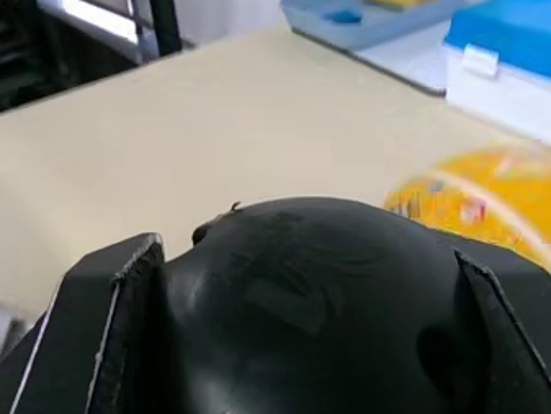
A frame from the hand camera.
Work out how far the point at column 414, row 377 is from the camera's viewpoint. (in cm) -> approx. 7.1 centimeters
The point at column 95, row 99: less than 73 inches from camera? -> yes
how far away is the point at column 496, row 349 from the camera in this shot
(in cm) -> approx. 7.4 centimeters
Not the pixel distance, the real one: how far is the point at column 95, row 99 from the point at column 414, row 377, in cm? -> approx. 75.0 centimeters
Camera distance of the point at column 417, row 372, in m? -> approx. 0.071 meters
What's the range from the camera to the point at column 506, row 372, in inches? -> approx. 2.8 inches
